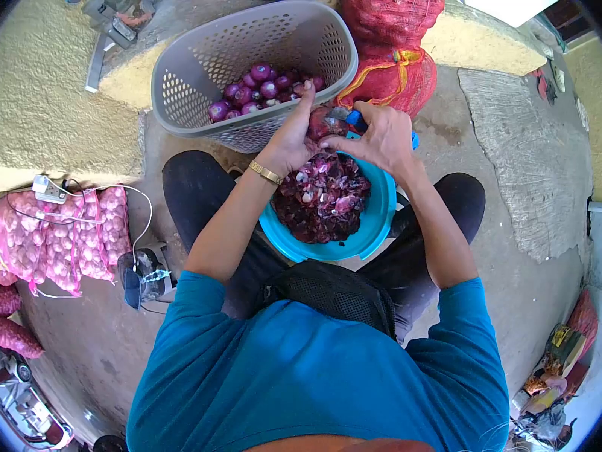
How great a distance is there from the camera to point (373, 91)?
584 mm

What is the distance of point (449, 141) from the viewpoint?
768mm

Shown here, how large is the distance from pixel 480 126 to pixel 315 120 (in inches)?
37.86

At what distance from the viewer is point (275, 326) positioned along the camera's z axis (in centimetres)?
27.4

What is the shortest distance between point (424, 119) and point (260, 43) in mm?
673

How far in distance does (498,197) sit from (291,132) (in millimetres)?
1046

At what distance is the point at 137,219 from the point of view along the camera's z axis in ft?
2.68

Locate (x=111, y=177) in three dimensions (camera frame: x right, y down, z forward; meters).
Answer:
(-0.680, -0.175, 0.617)

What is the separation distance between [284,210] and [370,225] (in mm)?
270

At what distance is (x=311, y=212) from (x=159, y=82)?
560mm

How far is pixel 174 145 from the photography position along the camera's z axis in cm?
81.3

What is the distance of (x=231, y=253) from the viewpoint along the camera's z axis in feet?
1.05

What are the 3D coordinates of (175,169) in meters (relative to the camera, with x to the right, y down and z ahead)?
(-0.198, -0.090, 0.321)

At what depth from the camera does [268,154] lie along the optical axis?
30.4 centimetres

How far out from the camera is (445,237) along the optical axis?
0.29m

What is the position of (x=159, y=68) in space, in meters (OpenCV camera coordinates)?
(-0.327, -0.369, 0.373)

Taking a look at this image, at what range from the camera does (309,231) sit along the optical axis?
738 mm
